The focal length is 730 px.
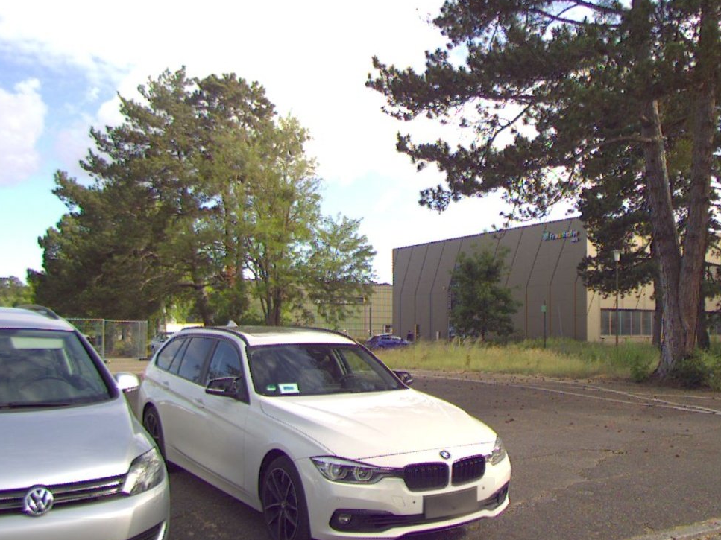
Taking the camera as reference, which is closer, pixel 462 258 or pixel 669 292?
pixel 669 292

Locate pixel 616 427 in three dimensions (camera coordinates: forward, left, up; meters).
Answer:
(9.91, -3.56, -2.10)

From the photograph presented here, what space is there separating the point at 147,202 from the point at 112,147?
430 cm

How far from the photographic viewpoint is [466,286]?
153 feet

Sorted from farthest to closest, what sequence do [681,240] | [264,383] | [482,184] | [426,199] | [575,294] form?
[575,294] > [426,199] > [681,240] > [482,184] > [264,383]

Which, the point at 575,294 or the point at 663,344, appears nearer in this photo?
the point at 663,344

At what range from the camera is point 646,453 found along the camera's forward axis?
8.08 meters

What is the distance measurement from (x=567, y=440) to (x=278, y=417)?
5.01m

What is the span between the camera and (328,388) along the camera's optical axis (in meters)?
5.86

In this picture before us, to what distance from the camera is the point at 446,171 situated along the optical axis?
18.0 metres

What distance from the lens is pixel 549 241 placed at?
5932 cm

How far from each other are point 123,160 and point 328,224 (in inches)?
617

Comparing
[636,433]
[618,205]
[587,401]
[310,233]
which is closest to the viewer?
[636,433]

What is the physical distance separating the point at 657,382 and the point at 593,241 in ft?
114

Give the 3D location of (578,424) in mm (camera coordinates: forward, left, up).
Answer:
(10097, -3076, -2097)

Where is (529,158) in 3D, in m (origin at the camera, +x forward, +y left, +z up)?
(13.58, -3.12, 1.98)

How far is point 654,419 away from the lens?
34.8 feet

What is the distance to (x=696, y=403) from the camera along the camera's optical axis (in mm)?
12556

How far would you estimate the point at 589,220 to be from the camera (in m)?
47.1

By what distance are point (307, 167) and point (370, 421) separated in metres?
38.5

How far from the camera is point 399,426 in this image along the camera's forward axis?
16.4ft

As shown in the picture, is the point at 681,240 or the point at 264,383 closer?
the point at 264,383

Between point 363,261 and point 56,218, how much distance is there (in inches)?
1631
